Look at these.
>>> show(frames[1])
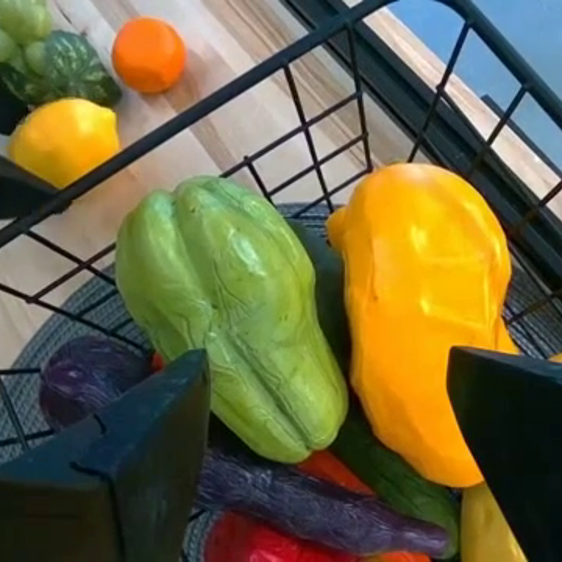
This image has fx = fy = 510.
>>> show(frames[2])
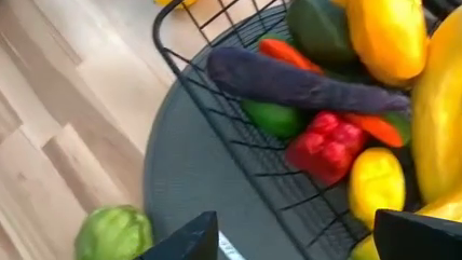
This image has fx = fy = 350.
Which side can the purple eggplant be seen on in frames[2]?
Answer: Right.
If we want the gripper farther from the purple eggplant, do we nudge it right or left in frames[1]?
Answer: Right.
